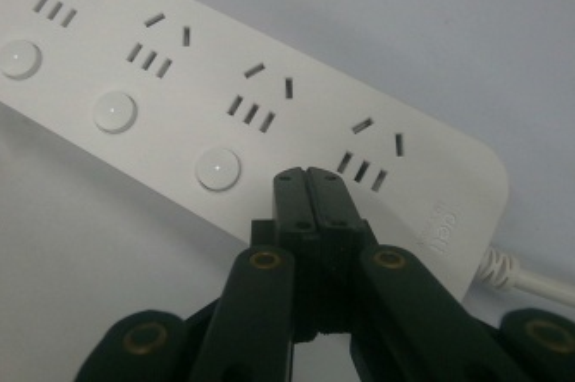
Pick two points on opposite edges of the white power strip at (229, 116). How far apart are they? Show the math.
True size ≈ 6.5 cm
Edges: (184, 206), (268, 39)
Size in the image = √((268 - 184)² + (206 - 39)²) = 187 px
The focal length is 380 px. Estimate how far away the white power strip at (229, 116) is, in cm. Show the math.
Distance = focal length × true size / size in the image = 380 × 6.5 / 187 = 13.2 cm
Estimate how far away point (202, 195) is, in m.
0.123
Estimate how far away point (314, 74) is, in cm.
12.8
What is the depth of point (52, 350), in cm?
14.5
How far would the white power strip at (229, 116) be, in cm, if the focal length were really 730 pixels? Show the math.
Distance = focal length × true size / size in the image = 730 × 6.5 / 187 = 25.4 cm
